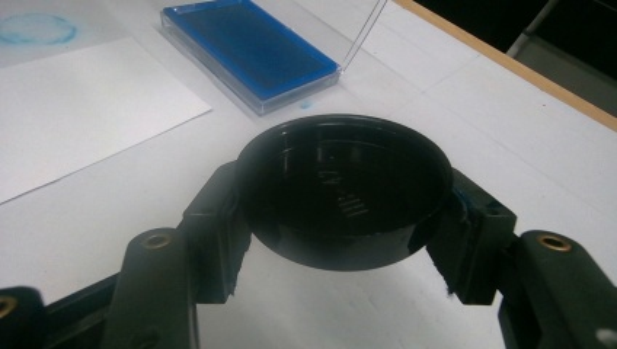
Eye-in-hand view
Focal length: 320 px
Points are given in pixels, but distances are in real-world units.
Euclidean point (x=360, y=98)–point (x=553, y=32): 155 cm.
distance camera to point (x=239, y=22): 28 cm.
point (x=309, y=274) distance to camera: 16 cm.
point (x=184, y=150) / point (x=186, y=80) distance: 7 cm.
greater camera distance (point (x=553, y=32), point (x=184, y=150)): Point (x=553, y=32).
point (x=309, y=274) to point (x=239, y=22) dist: 23 cm.
